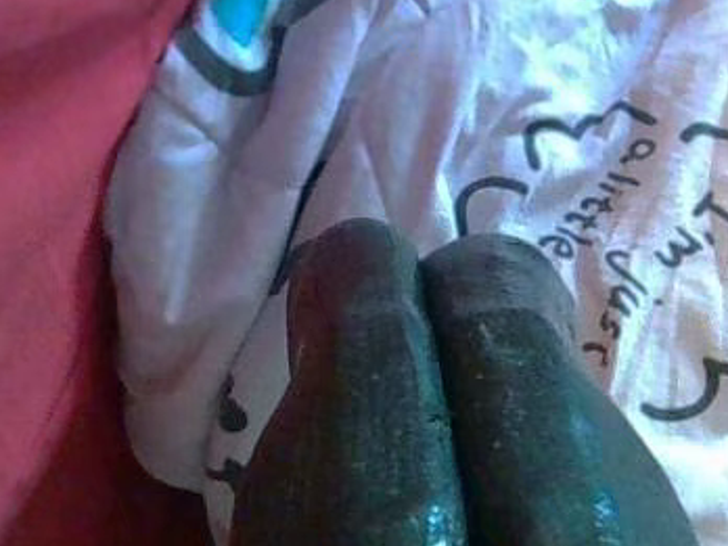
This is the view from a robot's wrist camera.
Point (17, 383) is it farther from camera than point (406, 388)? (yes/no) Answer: Yes.
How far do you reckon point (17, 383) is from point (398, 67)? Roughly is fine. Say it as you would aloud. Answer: Seven inches.
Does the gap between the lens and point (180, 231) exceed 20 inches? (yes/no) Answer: No.
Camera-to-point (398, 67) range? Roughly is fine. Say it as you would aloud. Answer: Twelve inches.
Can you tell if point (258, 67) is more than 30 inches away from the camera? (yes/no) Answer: No.
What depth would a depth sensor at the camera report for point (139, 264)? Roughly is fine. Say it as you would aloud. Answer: Twelve inches.
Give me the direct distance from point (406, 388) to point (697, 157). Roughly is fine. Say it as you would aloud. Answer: Eleven inches.
